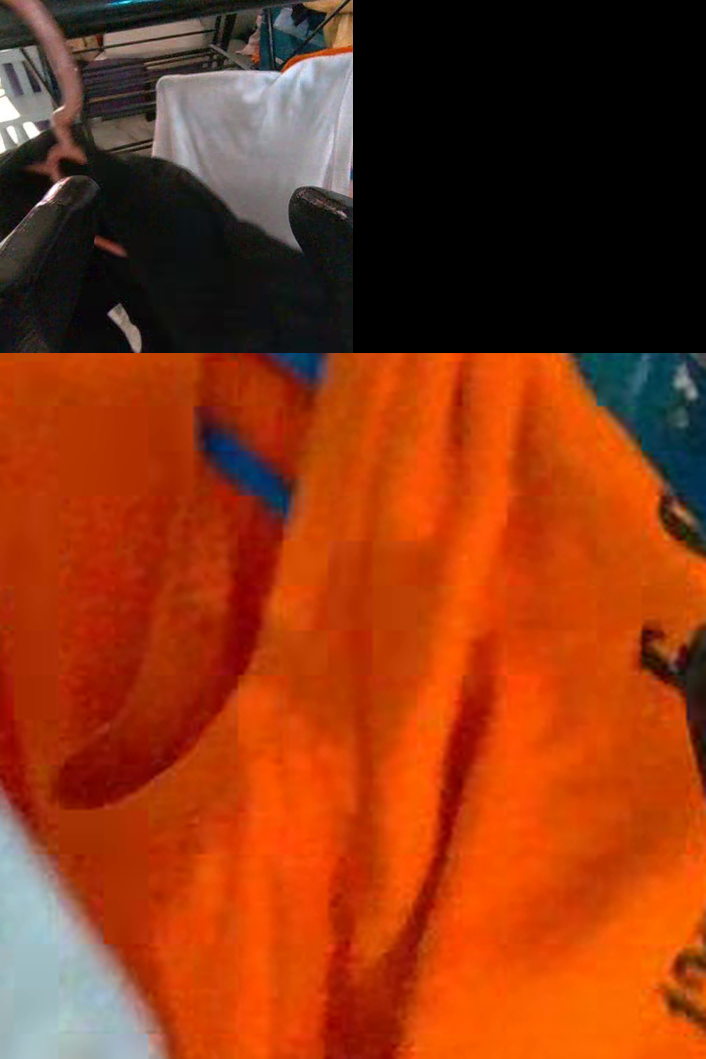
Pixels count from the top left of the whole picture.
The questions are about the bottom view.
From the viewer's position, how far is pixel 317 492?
23.2 cm

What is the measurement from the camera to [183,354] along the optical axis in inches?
9.83

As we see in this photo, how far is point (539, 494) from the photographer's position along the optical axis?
22.3cm

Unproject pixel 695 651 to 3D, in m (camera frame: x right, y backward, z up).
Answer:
(0.030, -0.104, 0.005)

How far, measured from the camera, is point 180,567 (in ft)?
0.867

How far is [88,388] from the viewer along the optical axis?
0.257 m

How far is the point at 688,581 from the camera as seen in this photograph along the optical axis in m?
0.212

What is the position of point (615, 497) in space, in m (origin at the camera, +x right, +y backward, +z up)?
(0.049, -0.215, 0.040)

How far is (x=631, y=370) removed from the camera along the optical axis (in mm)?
531

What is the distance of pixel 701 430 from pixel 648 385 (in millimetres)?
38

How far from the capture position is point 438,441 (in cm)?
22.2
